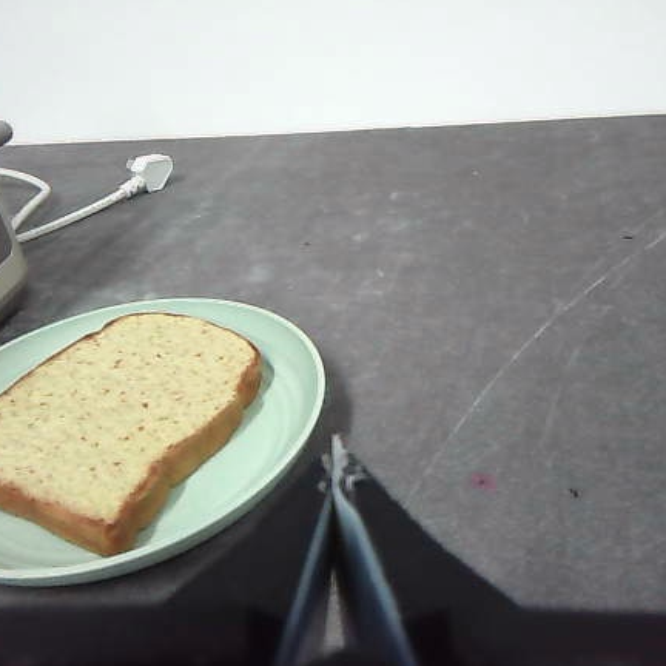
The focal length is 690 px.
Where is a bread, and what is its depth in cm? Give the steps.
Pixel: (82, 447)
Edge pixels: (6, 509), (250, 344)
Size in the image = √((250 - 6)² + (509 - 344)²) = 295 px
Real size ≈ 13.7 cm
Distance = focal length × real size / size in the image = 690 × 13.7 / 295 = 32.0 cm
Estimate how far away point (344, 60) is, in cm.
70.6
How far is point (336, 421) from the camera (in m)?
0.340
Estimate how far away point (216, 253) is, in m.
0.521
